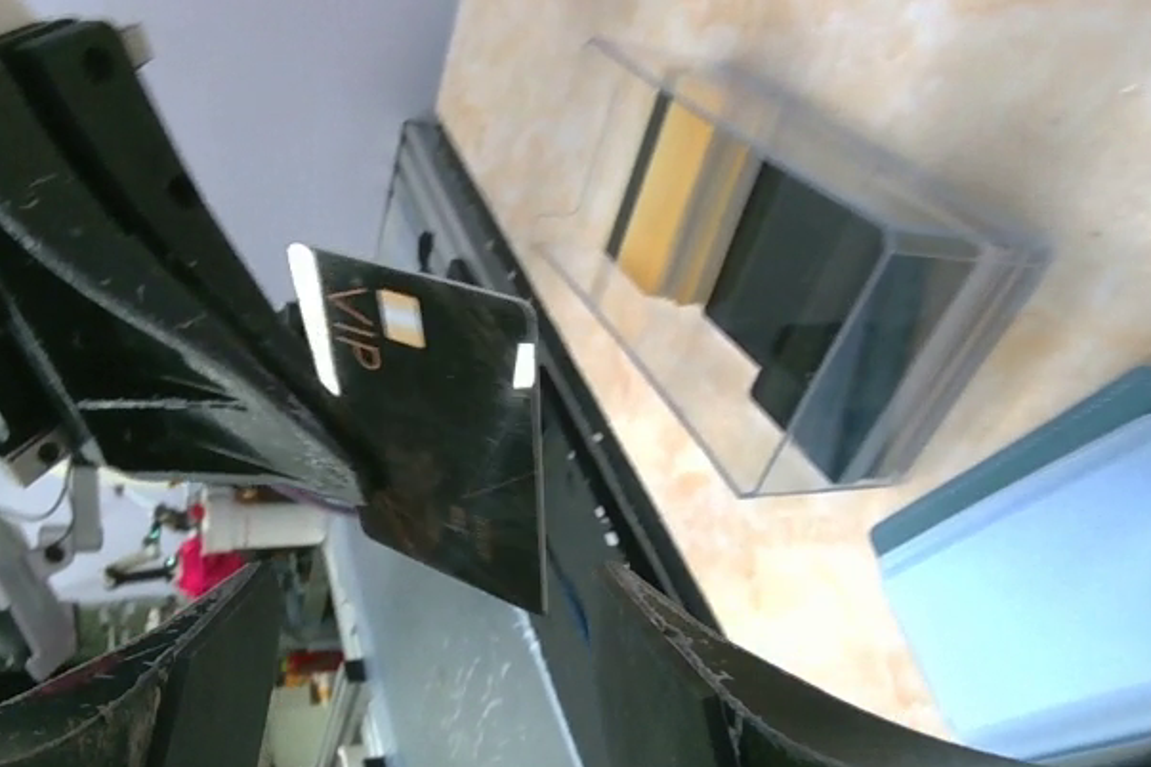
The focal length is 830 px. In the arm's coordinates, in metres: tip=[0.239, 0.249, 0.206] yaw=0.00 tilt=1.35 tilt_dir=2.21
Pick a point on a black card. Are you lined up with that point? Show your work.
Black card: at (422, 342)
Spot straight below the gripper: (1081, 552)
Error right in the picture ≈ -0.014 m
Error up in the picture ≈ 0.045 m
Picture right, in the arm's axes = (cos(yaw), sin(yaw)) = (cos(0.00), sin(0.00)) = (1.000, 0.000)
Picture up, in the arm's axes = (-sin(yaw), cos(yaw)) = (0.000, 1.000)
Move = error right * picture right + error up * picture up = -0.014 * (1.000, 0.000) + 0.045 * (0.000, 1.000) = (-0.014, 0.045) m
Target = tip + move = (0.239, 0.249) + (-0.014, 0.045) = (0.225, 0.294) m
Distance to move = sqrt((-0.014)^2 + 0.045^2) = 0.047 m
Lined up (within 0.02 m)? 0.047 >= 0.02, so no
